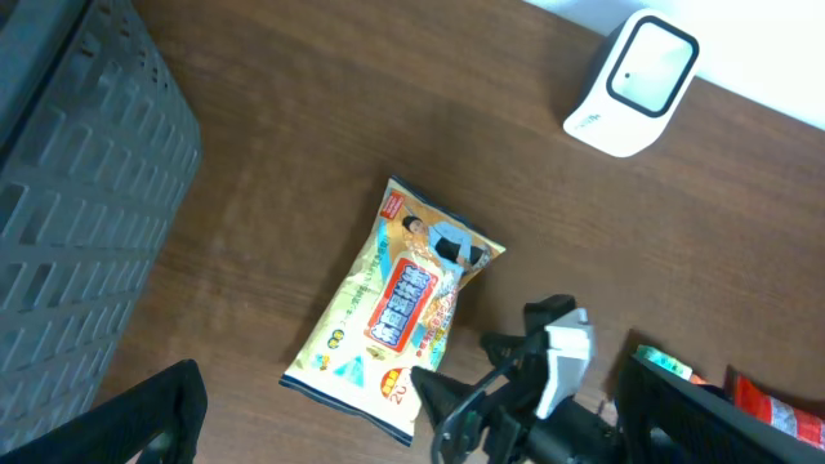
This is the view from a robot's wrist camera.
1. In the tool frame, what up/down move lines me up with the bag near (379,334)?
19.0 cm down
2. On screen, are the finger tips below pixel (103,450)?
no
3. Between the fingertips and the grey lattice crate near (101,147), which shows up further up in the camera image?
the grey lattice crate near (101,147)
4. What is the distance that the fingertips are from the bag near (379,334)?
31.1 cm
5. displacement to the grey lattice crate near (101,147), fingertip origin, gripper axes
17.3 cm to the left, 1.4 cm up and 15.7 cm forward
